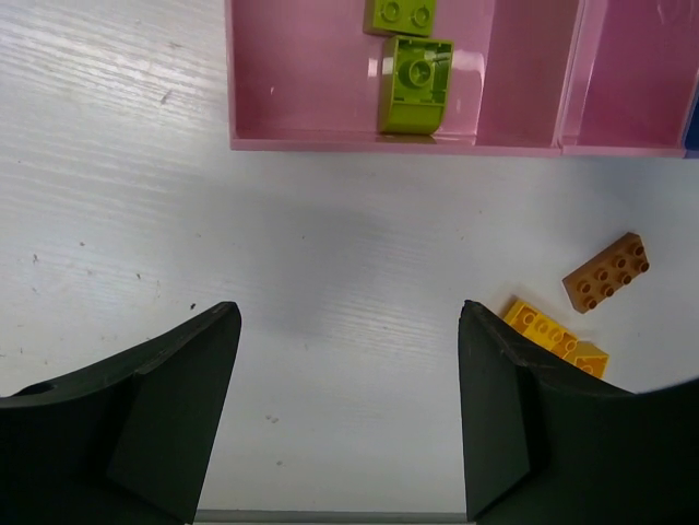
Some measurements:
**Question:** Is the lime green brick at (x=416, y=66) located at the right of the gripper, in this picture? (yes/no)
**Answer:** yes

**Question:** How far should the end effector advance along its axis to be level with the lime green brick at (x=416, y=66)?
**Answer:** ~138 mm

